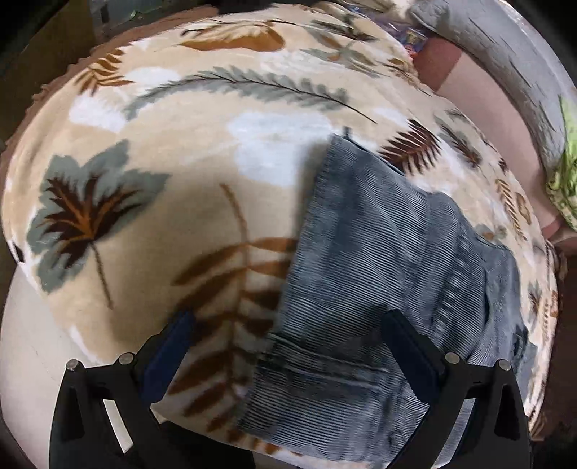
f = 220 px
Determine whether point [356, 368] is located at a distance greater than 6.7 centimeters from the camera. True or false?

True

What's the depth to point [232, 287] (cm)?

11.7 centimeters

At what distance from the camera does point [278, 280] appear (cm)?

12.3 centimeters

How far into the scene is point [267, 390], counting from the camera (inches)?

3.6 inches

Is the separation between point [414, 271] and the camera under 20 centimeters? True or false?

True

